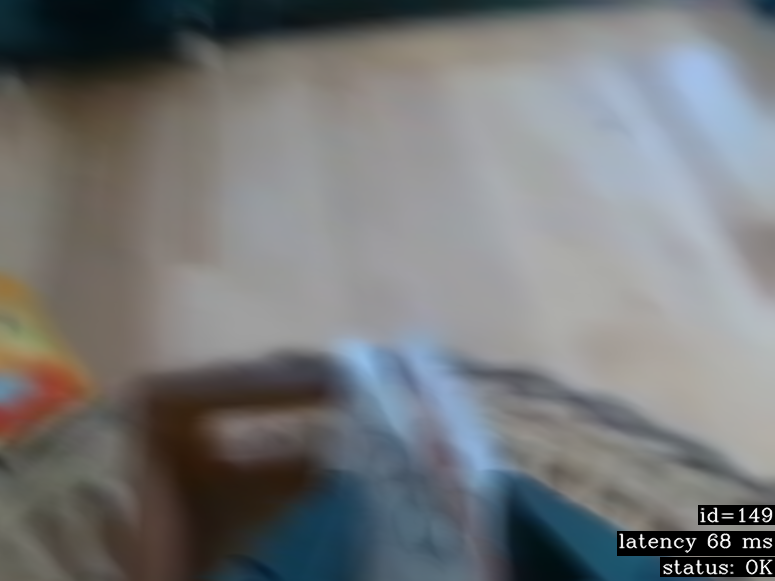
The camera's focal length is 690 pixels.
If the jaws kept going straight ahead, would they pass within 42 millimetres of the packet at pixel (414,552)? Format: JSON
{"value": true}
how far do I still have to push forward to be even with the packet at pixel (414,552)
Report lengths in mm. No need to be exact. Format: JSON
{"value_mm": 11}
